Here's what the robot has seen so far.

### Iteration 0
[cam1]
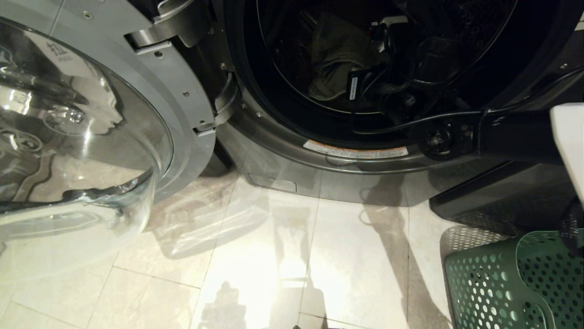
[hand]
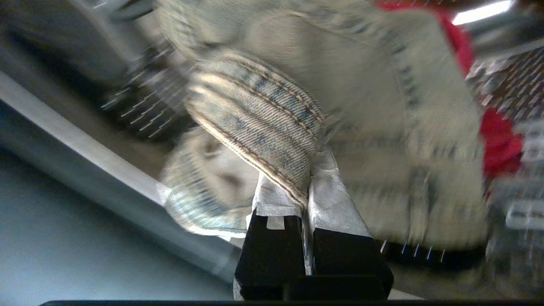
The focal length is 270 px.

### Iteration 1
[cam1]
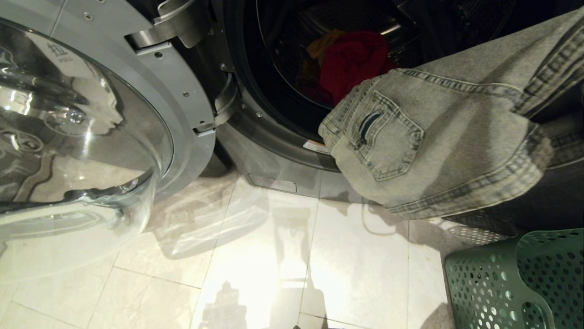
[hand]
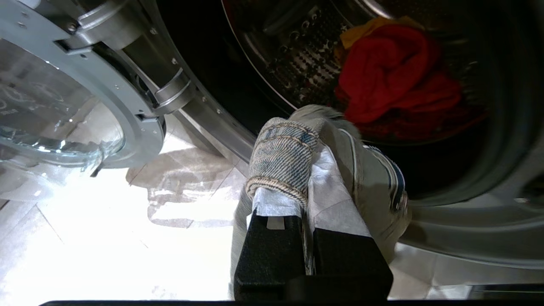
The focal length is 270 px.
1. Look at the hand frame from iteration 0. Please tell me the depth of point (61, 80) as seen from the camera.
About 18.3 cm
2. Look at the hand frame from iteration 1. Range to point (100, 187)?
About 110.1 cm
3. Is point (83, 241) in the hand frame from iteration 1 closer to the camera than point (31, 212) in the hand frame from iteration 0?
No
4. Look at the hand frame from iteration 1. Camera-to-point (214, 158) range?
About 101.7 cm
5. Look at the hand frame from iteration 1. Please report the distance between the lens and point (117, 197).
About 105.7 cm
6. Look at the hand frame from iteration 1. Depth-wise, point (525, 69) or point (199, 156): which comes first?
Point (525, 69)
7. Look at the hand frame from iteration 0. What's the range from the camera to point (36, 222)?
About 15.8 cm
